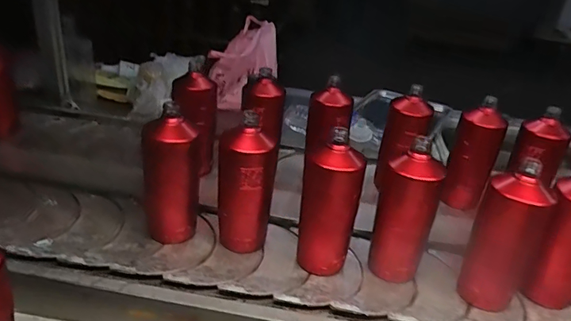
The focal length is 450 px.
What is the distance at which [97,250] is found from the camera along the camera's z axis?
2.209 ft

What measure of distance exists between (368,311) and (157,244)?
0.321 m

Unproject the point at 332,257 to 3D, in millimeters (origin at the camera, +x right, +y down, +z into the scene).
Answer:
(69, 143, 666)

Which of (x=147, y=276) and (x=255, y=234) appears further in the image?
(x=255, y=234)

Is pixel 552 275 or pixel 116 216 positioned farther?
pixel 116 216

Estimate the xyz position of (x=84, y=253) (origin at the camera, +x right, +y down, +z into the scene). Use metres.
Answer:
(-0.290, 0.135, 0.654)

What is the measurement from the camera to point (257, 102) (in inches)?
34.17

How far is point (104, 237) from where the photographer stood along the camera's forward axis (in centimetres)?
70.4

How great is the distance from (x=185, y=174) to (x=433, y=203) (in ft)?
1.172

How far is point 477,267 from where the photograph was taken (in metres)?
0.635

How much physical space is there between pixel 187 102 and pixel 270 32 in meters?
0.563

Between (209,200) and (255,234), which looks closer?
(255,234)

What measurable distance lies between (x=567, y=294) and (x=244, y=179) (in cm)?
48.5

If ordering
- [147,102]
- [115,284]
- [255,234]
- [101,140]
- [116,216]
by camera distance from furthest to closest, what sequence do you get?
1. [147,102]
2. [101,140]
3. [116,216]
4. [255,234]
5. [115,284]

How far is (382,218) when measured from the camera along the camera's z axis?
2.155 ft

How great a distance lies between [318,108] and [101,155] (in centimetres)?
53.2

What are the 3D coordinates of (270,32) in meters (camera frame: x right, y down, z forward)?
(-0.045, -0.371, 1.318)

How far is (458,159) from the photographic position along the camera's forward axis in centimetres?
84.1

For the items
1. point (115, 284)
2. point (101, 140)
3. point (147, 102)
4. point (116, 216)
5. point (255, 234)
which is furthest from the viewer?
point (147, 102)

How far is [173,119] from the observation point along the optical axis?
65.3 centimetres

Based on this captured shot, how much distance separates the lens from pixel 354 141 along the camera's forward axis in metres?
1.064

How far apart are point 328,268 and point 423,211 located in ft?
0.527

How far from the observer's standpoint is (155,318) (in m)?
0.592
